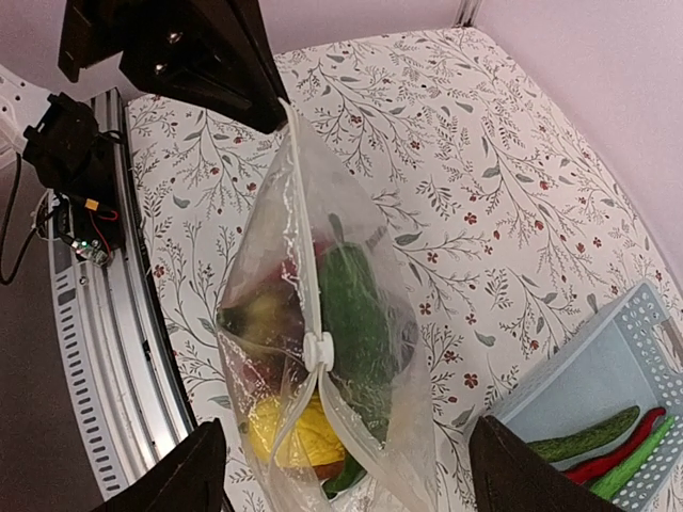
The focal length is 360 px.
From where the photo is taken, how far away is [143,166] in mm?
431

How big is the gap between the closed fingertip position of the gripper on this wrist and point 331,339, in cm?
5.1

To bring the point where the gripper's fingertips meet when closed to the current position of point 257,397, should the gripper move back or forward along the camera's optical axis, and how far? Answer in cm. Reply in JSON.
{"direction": "forward", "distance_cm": 6.4}

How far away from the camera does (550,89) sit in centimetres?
57.2

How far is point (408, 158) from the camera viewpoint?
467 millimetres

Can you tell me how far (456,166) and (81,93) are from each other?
24.30 inches

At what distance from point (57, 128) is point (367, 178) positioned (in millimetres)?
367

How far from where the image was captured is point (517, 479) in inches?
2.48

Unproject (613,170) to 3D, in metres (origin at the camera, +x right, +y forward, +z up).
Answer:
(0.478, 0.510, 0.149)

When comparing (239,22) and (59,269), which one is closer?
(239,22)

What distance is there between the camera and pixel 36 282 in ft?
1.151

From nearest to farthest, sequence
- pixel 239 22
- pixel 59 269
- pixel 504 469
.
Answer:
pixel 504 469
pixel 239 22
pixel 59 269

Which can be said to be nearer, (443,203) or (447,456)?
(447,456)

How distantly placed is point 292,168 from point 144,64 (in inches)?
3.49

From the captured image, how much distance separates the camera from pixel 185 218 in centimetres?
40.5

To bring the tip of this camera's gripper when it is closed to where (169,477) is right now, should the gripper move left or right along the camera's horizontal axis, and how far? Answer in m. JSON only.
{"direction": "left", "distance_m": 0.039}

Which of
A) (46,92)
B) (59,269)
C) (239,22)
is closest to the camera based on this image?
(239,22)

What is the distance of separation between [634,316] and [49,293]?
0.734 m

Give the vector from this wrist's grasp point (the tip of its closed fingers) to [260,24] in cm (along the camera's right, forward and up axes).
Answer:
(-3.8, 4.5, 15.6)

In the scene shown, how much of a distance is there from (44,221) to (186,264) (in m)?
0.243

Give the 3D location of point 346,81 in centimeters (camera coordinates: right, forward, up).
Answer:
(0.5, 52.1, 26.8)

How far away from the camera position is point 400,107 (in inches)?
19.96

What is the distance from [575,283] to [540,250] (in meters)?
0.068

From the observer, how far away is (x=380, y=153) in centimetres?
46.6

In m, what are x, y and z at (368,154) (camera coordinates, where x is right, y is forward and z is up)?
(0.033, 0.463, 0.131)

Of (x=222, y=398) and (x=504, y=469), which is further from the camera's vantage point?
(x=222, y=398)

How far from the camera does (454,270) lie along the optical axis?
40.6 centimetres
